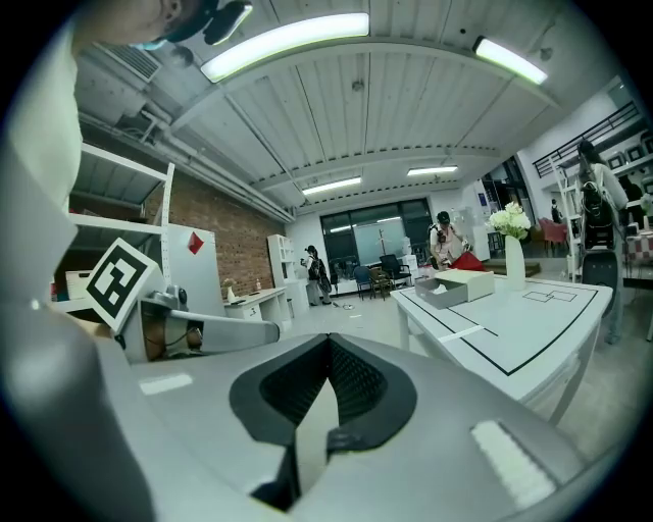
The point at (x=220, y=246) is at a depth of 204 cm.
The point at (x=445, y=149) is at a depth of 213 cm.
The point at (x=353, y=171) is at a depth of 296 cm.
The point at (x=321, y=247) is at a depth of 423 cm.
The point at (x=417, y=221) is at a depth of 396 cm.
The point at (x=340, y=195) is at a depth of 405 cm.
